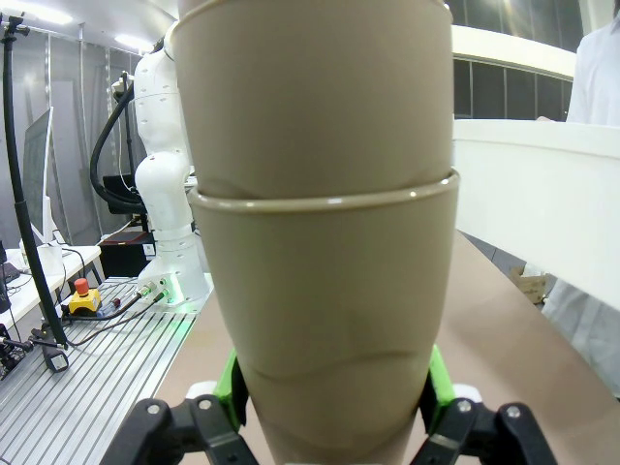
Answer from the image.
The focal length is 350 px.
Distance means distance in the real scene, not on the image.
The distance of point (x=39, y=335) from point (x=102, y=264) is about 1.864 m.
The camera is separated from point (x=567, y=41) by 4.594 m.
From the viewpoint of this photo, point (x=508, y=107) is 5.474 m away.
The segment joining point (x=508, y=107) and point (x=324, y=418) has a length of 7.096 m.
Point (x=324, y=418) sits 0.090 m from the camera.
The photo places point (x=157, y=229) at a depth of 0.824 m.
